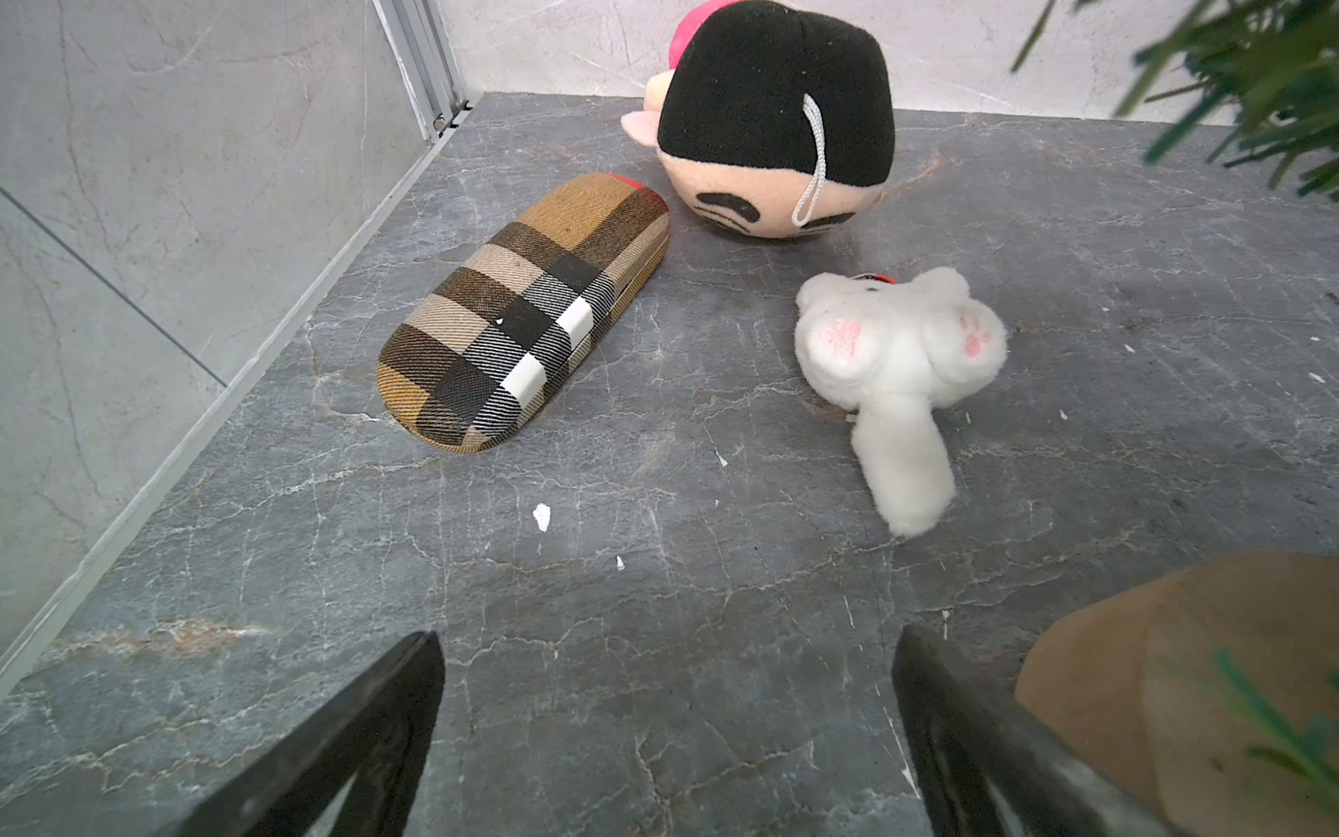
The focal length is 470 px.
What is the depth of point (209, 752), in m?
0.135
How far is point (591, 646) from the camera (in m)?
0.148
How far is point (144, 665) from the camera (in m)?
0.149
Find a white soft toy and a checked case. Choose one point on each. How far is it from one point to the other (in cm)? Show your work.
White soft toy: pixel (899, 363), depth ≈ 16.7 cm
Checked case: pixel (530, 311), depth ≈ 18.8 cm
Offset in the image plane ≈ 13.9 cm
Depth offset = 18.8 − 16.7 = 2.1 cm
Total distance = √(offset in the image plane² + depth offset²) = √(13.9² + 2.1²) = 14.1 cm
